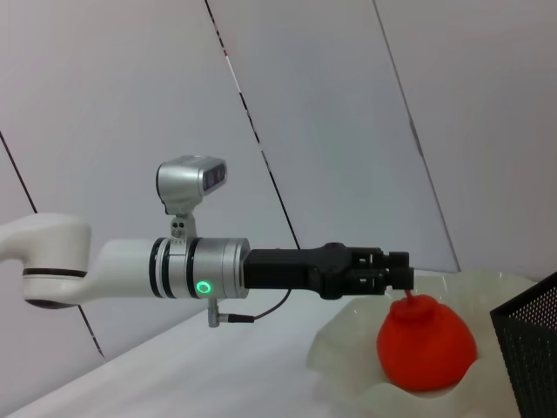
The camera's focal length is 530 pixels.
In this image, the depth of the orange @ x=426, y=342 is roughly 467 mm.
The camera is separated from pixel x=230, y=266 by 465 mm.
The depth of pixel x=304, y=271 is 463 mm.
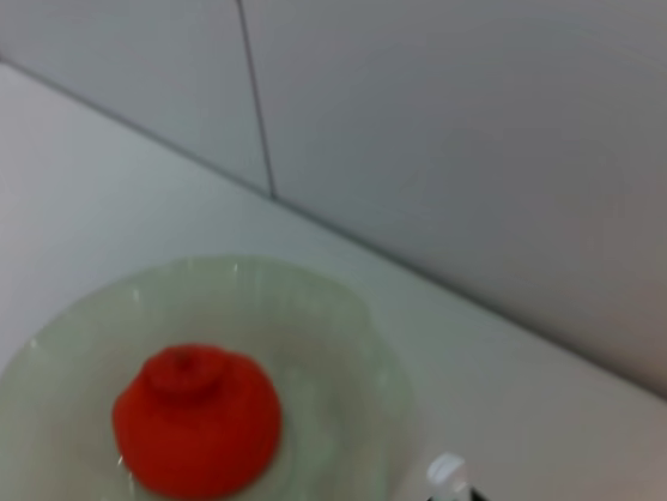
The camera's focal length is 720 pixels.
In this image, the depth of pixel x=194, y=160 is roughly 619 mm.
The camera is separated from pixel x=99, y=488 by 393 mm.
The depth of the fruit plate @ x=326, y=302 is 427 mm.
